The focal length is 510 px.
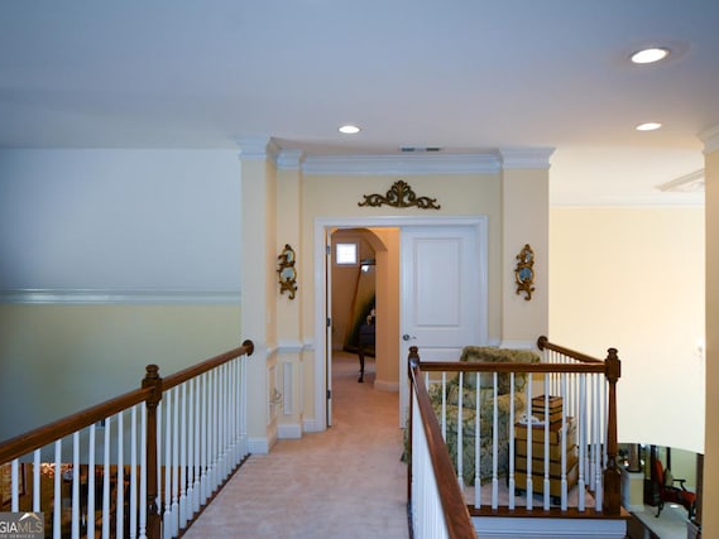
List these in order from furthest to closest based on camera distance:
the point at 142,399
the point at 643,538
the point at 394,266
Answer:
1. the point at 643,538
2. the point at 394,266
3. the point at 142,399

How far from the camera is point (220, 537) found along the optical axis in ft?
9.37

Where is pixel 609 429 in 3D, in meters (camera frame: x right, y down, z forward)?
(1.55, 0.99, 3.14)

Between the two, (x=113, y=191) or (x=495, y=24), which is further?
(x=113, y=191)

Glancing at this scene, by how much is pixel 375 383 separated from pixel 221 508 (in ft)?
12.4

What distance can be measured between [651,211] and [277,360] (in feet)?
17.7

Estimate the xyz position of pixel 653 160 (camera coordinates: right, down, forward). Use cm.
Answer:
(277, -102, 475)

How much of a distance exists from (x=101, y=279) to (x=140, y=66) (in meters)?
2.86

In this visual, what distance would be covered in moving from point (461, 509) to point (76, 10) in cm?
231

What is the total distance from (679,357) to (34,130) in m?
7.67

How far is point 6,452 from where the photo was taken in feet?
5.37

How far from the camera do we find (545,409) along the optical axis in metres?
3.16

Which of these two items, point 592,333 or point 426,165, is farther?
point 592,333

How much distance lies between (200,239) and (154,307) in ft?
3.19

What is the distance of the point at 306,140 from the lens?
4133mm

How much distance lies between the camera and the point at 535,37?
227 centimetres

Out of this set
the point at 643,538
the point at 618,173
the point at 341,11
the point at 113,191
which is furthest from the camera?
the point at 643,538

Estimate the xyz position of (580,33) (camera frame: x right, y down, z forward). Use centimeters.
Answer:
(97, -104, 223)

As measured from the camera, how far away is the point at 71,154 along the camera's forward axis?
14.2 feet

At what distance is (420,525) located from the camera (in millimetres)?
2318

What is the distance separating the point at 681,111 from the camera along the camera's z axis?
10.8 ft

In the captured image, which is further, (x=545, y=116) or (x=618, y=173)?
(x=618, y=173)

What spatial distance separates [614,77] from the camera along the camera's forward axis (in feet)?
8.96
